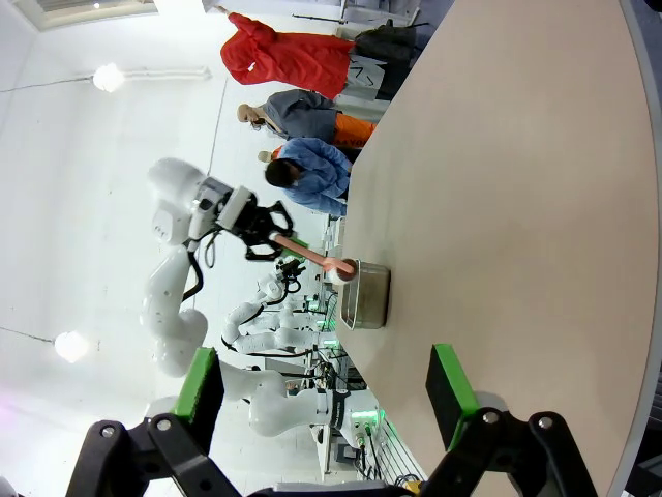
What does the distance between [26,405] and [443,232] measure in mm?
5199

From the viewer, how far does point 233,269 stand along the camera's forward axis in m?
5.016

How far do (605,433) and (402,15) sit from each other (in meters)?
3.232

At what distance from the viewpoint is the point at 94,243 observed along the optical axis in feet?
13.147

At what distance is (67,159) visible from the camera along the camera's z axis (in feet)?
12.464

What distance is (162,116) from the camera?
170.97 inches

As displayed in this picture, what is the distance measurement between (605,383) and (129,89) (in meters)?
5.354

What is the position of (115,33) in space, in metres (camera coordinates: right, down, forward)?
(-2.546, -2.597, 3.340)

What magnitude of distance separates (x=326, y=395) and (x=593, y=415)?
99.5cm

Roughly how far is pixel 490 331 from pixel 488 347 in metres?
0.013

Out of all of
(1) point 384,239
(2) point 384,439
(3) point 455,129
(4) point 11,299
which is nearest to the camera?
(3) point 455,129

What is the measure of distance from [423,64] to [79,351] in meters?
4.968

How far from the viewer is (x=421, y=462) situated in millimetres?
383

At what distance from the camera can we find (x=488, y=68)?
0.329 metres

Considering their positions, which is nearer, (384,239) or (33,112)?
(384,239)

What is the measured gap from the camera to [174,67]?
421.5 cm

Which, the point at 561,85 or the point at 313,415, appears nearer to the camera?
the point at 561,85

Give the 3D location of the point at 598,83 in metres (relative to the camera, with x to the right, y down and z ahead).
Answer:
(0.167, -0.108, 0.176)

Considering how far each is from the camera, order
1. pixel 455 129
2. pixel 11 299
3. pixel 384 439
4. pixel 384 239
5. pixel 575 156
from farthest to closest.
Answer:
1. pixel 11 299
2. pixel 384 439
3. pixel 384 239
4. pixel 455 129
5. pixel 575 156

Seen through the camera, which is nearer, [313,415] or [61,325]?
[313,415]

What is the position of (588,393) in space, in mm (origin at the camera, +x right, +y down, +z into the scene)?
(147, 80, 170)

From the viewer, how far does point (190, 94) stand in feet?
14.670

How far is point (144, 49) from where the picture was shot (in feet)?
12.205
